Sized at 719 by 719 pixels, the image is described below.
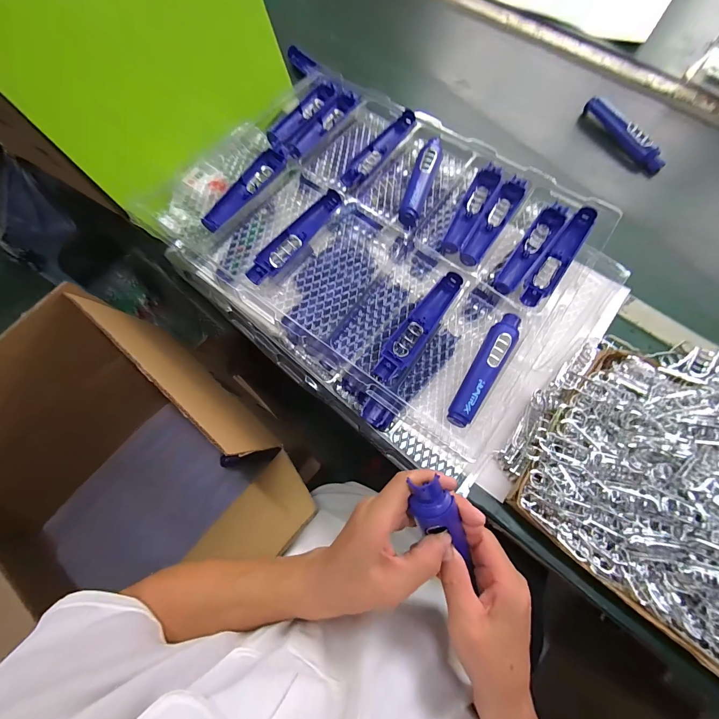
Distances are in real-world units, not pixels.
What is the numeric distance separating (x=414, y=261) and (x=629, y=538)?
0.416m

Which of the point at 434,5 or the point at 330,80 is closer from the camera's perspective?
the point at 330,80

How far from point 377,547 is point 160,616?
226mm

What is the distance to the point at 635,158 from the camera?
1.848ft

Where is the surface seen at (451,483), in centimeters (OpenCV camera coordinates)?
(7.7, 10.4, 27.8)

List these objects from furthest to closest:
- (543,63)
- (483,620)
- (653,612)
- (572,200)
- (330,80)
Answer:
(543,63) → (330,80) → (572,200) → (653,612) → (483,620)

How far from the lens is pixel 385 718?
0.225 metres

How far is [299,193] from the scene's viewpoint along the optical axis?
49.4cm

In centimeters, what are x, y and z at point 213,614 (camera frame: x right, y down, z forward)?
(-13.8, 24.1, 31.2)

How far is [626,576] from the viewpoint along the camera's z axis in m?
0.351

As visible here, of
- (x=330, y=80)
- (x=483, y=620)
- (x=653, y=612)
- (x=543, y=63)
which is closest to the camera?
(x=483, y=620)

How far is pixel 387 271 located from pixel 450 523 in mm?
330

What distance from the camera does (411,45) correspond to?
0.735 m

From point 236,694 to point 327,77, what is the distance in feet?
2.564

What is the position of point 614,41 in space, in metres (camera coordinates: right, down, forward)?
(0.513, -0.639, 0.664)

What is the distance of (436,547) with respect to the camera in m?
0.274

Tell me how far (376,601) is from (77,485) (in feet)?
2.762

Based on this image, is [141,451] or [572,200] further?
[141,451]

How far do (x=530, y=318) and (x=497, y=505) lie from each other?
0.258 metres

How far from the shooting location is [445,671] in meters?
0.306

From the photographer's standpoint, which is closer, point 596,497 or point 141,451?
point 596,497

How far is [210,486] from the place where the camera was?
77.1 centimetres

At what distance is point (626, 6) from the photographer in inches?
25.73
